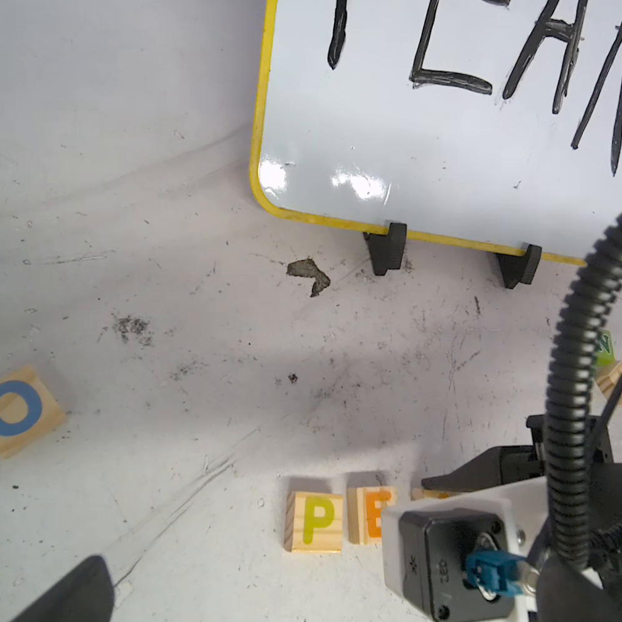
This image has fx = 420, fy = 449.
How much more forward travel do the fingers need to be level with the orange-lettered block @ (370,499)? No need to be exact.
12 cm or so.
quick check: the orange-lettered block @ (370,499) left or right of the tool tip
Hmm, right.
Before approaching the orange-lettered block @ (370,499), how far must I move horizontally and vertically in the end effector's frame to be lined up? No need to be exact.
You'd move 2 cm right and 11 cm down.
